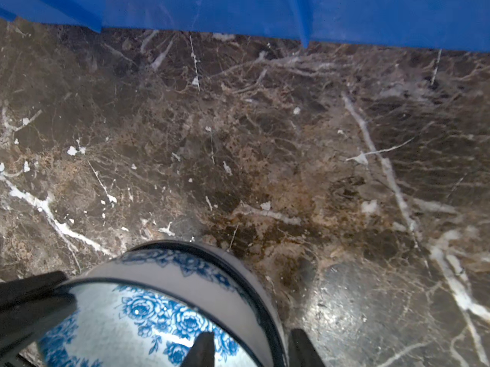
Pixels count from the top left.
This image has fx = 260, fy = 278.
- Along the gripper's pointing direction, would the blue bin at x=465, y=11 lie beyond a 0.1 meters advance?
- no
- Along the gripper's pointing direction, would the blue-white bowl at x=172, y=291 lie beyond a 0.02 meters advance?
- no
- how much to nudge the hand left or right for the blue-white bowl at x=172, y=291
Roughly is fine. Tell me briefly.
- Maybe 0.03 meters to the left.
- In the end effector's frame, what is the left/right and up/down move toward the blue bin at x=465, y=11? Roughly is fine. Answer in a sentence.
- The move is 0.08 meters to the right and 0.10 meters up.
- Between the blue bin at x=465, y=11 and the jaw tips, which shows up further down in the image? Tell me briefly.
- The jaw tips are further down in the image.
